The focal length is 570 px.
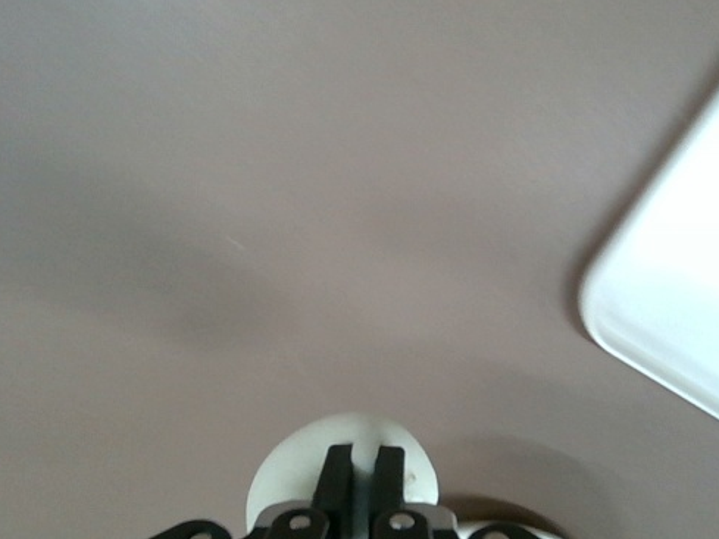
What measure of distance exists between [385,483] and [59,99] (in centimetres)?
24.4

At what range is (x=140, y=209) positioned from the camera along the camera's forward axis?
0.293 m

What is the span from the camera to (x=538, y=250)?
0.292 m

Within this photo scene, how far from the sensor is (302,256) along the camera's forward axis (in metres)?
0.297

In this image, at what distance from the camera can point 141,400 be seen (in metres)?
0.321

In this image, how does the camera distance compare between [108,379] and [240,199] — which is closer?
[240,199]

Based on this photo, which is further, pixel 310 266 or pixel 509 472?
pixel 509 472

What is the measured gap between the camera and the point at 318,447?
0.535 ft

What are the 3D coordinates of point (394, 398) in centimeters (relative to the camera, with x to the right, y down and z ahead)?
(2.0, 7.3, 31.7)

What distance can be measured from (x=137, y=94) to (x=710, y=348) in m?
0.326

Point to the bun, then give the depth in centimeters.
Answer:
[288, 475], 16.3 centimeters

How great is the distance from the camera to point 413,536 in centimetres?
11.1

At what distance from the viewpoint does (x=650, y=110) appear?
272 millimetres

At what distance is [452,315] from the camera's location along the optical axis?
0.303 meters

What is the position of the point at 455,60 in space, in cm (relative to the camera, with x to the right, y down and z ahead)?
(4.5, -9.9, 27.0)

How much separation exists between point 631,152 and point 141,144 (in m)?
0.241

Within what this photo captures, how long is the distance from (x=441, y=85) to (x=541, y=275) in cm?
11.0
